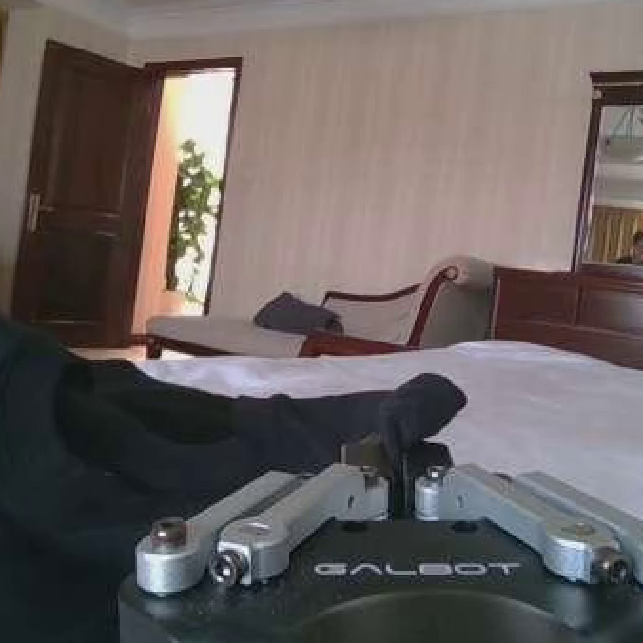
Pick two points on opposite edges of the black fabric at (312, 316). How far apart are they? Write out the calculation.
Real size ≈ 45.7 cm
Opposite edges: (263, 307), (340, 322)
Size in the image = √((340 − 263)² + (322 − 307)²) = 78 px
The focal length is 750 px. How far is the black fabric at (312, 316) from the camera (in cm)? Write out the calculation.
Distance from the camera = focal length × real size / size in the image = 750 × 45.7 / 78 = 439.4 cm
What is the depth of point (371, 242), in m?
4.316
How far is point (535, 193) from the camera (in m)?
3.821
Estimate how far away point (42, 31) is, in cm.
485.9
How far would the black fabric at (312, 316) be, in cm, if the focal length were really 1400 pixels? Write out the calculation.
Distance from the camera = focal length × real size / size in the image = 1400 × 45.7 / 78 = 820.3 cm
